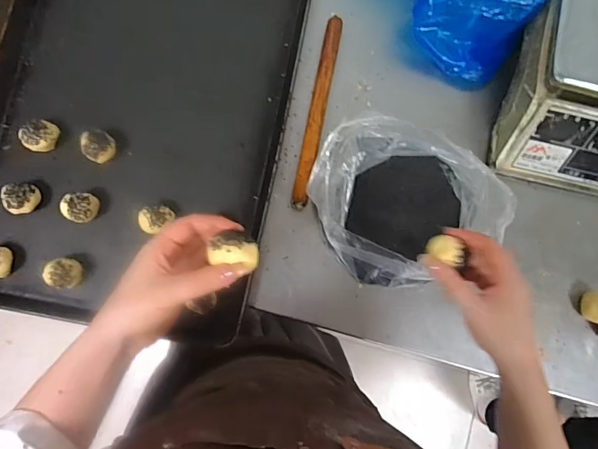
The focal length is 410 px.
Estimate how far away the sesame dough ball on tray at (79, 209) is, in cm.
55.9
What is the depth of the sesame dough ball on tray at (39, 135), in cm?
56.6
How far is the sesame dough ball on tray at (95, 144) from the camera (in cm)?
57.1
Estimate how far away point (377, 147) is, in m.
0.521
